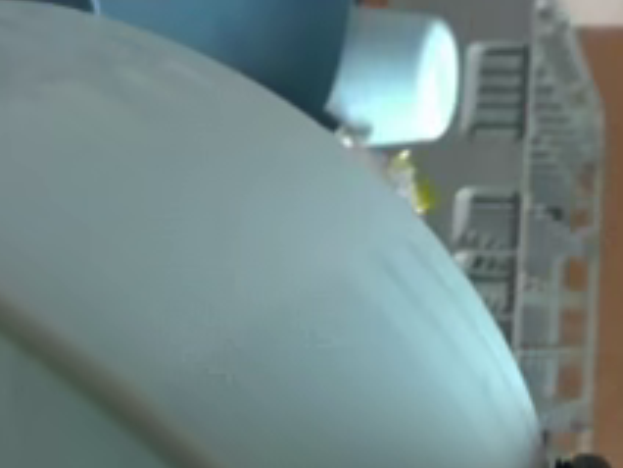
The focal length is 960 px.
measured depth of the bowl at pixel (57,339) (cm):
6
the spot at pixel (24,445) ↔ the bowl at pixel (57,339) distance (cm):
7
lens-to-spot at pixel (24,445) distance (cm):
12
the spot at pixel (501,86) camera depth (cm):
60
